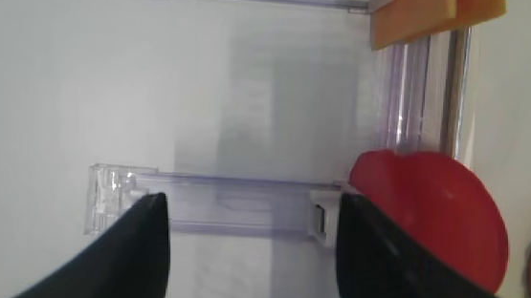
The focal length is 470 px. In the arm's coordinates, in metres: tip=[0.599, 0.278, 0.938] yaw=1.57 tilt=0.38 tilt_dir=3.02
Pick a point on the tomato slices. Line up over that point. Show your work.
Tomato slices: pixel (435, 215)
Going straight down, the gripper lands at: (236, 152)
Gap right in the picture ≈ 0.090 m
Gap up in the picture ≈ -0.024 m
Picture right, in the arm's axes = (cos(yaw), sin(yaw)) = (cos(1.57), sin(1.57)) = (0.001, 1.000)
Picture up, in the arm's axes = (-sin(yaw), cos(yaw)) = (-1.000, 0.001)
Move = gap right * picture right + gap up * picture up = 0.090 * (0.001, 1.000) + (-0.024) * (-1.000, 0.001) = (0.024, 0.090) m
Target = tip + move = (0.599, 0.278) + (0.024, 0.090) = (0.623, 0.368) m
Distance to move = sqrt(0.024^2 + 0.090^2) = 0.093 m
Lined up to begin with (within 0.02 m)? 0.093 >= 0.02, so no
